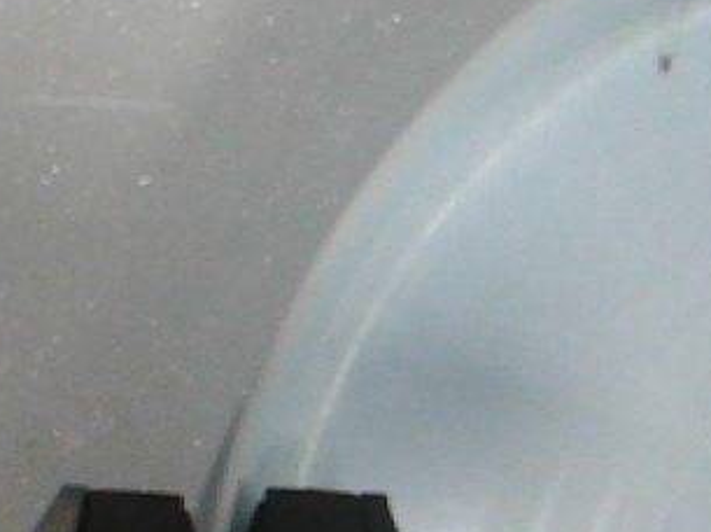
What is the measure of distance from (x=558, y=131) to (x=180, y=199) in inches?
1.68

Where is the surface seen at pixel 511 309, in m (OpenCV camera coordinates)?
(0.017, 0.005, 0.131)

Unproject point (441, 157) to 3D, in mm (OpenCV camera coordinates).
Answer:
(9, -12, 129)

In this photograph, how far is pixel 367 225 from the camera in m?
0.13

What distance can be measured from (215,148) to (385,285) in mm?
25

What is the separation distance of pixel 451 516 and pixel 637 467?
0.02m

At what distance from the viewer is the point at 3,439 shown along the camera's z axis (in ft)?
0.39

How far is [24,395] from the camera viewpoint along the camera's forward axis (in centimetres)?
12.0

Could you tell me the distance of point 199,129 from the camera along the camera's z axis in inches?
4.78

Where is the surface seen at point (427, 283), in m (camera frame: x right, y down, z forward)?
(0.008, 0.002, 0.130)

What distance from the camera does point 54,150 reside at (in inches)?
4.66

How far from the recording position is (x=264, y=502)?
0.11 metres

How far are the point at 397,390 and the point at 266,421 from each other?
15 mm

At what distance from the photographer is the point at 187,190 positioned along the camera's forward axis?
122mm

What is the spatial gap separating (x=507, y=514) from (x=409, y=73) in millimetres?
51

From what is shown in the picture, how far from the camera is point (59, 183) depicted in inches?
4.67

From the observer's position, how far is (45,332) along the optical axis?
12.0 cm

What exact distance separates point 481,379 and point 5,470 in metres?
0.05
